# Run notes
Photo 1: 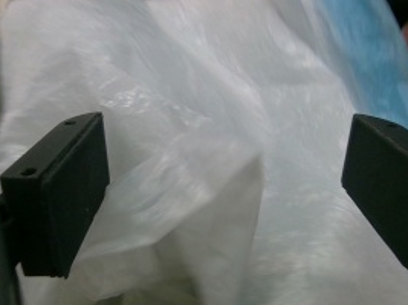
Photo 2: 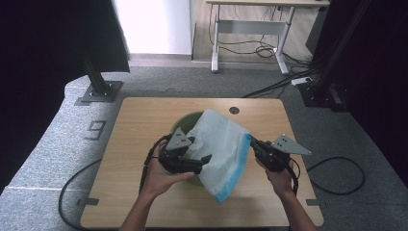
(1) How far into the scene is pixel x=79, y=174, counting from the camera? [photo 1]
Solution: 89mm
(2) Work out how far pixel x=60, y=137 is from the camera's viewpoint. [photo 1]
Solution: 90mm
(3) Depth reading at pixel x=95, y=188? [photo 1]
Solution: 100mm
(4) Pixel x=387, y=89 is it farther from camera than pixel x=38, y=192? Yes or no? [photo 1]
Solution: Yes
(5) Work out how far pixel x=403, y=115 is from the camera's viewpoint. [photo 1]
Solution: 168mm
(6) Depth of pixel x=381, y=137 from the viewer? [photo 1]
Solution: 86mm
